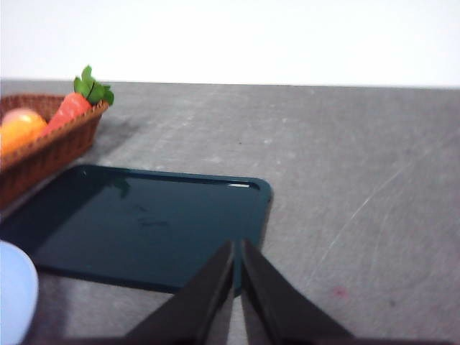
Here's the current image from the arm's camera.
Turning the image 90 degrees clockwise, in which half would the plate at x=18, y=273 land, top or bottom?
Top
If a spotlight crossed the photo starting at the right edge, would it light the brown wicker basket at x=24, y=167 after or before lighting the centre?
After
